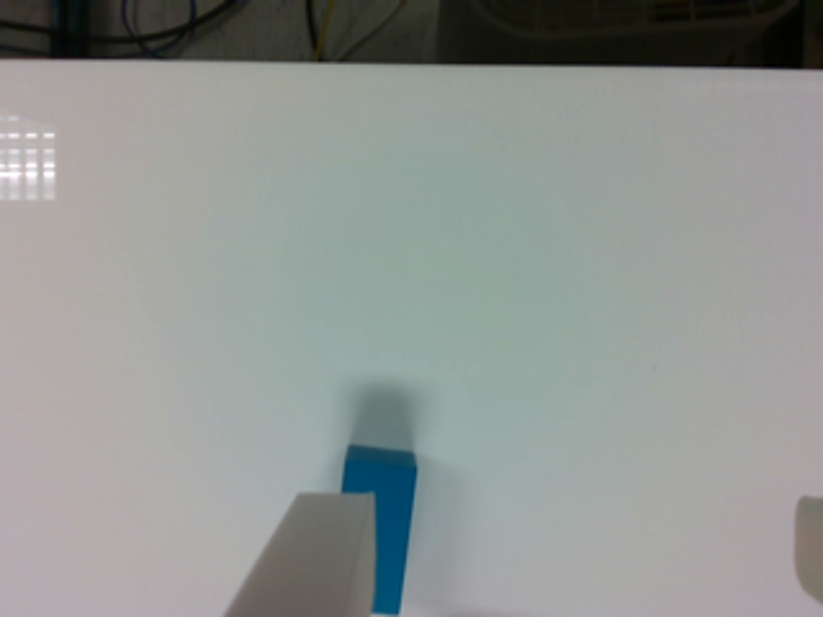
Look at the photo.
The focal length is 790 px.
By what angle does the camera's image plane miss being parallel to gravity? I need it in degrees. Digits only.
88
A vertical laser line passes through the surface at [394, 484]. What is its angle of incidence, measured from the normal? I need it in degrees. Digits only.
1
